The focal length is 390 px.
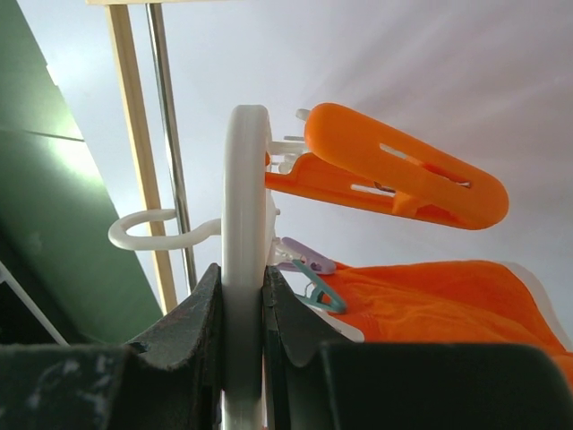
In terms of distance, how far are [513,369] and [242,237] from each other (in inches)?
3.53

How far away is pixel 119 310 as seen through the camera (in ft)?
4.83

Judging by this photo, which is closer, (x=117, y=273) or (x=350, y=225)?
(x=350, y=225)

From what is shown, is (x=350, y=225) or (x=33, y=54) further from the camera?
(x=33, y=54)

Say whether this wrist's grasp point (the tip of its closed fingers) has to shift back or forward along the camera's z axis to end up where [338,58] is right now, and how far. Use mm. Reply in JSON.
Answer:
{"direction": "forward", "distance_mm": 251}

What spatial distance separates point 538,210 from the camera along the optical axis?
42.3 centimetres

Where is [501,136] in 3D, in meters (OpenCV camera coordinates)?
(0.207, -0.076, 0.388)

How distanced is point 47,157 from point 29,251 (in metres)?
0.65

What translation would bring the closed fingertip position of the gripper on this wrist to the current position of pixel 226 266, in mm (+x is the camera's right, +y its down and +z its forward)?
(-4, -6, -30)

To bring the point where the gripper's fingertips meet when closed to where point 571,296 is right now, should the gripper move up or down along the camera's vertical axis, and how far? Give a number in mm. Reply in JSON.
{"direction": "down", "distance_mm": 75}

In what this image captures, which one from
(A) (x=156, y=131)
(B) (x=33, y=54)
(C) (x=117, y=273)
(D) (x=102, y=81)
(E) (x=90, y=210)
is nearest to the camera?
(A) (x=156, y=131)

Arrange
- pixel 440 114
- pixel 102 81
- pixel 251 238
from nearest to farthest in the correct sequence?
pixel 251 238
pixel 440 114
pixel 102 81

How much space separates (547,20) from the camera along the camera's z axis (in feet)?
1.04

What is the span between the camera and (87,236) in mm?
1202

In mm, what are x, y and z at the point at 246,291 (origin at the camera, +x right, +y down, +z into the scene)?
(-12, 23, 116)

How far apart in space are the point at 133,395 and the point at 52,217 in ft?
4.54

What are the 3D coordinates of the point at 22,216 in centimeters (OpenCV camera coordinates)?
(-92.0, 0.5, 127.8)

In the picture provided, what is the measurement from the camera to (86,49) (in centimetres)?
50.1

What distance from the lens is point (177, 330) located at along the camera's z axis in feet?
0.27

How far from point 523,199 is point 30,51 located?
0.92m

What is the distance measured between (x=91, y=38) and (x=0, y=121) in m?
0.70

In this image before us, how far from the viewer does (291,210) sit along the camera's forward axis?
55.2 cm

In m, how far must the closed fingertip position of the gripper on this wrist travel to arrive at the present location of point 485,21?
0.32

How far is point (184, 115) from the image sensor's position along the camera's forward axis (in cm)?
52.5

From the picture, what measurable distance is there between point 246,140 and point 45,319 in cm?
208.7

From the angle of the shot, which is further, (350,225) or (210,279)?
(350,225)

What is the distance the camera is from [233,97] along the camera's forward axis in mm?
477
